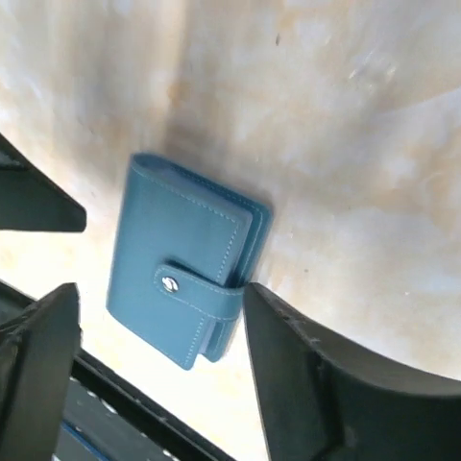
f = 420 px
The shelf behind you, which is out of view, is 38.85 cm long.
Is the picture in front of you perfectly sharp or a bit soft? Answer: A bit soft
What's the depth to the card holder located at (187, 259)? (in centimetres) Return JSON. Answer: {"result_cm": 20.7}
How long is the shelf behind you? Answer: The shelf behind me is 38.85 cm long.
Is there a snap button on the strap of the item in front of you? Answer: Yes, there is.
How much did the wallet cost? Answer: I can't tell its price from a photo.
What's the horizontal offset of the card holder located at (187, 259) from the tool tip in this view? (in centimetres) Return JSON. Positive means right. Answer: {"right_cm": 1.2}
